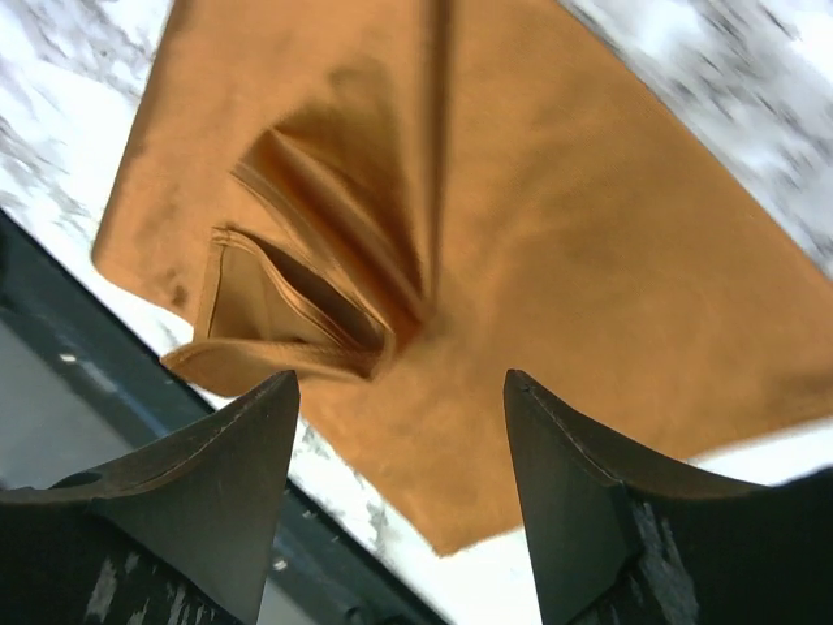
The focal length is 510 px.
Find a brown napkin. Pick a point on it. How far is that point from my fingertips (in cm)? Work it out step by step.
Where the fingertips would meet: at (399, 382), depth ≈ 14.9 cm
Brown napkin: at (464, 202), depth ≈ 19.5 cm
Forward = object depth - fingertip depth = 19.5 - 14.9 = 4.6 cm
Right of the fingertips ≈ 2.3 cm
Down from the fingertips ≈ -6.3 cm
Distance = √(forward² + right² + down²) = √(4.6² + 2.3² + (-6.3)²) = 8.1 cm
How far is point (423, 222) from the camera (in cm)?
20.6
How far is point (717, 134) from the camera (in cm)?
14.9
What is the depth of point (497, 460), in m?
0.246
